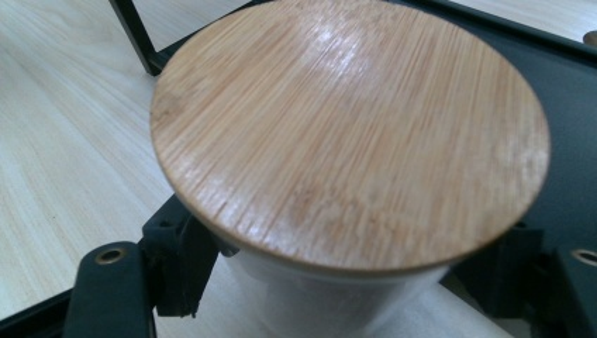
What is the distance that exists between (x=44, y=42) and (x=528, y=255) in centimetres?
34.3

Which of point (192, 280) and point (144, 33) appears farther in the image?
point (144, 33)

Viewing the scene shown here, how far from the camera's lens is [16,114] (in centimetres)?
20.2

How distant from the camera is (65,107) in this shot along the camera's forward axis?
205 millimetres

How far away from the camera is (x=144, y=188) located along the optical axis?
16.6 cm

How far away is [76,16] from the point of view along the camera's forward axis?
0.276m

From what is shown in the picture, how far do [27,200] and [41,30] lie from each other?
18.7cm

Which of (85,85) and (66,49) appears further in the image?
(66,49)

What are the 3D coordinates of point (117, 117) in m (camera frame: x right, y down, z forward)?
(-0.118, -0.033, 0.198)

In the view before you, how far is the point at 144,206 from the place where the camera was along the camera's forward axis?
0.160 meters

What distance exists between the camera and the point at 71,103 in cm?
20.8

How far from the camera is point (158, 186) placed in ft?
0.548

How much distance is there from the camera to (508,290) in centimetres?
6.7

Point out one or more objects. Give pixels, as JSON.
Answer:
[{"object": "lid", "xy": [349, 133]}]

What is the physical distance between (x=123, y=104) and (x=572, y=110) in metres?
0.286

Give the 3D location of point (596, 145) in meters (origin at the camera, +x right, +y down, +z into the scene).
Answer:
(0.166, -0.013, 0.170)

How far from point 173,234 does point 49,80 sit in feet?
0.768

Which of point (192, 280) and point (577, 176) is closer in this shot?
point (192, 280)
